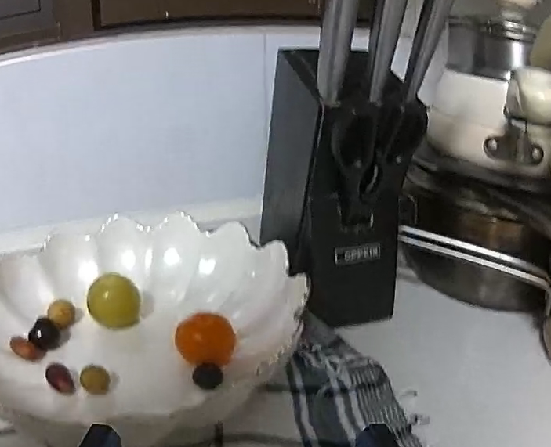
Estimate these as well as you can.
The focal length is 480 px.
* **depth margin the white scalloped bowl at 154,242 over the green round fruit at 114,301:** 7.7 cm
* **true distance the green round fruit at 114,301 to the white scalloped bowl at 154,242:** 9.1 cm
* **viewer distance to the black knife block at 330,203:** 38.5 cm
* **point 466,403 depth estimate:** 32.8 cm
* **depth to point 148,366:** 35.4 cm
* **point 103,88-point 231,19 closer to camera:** point 103,88
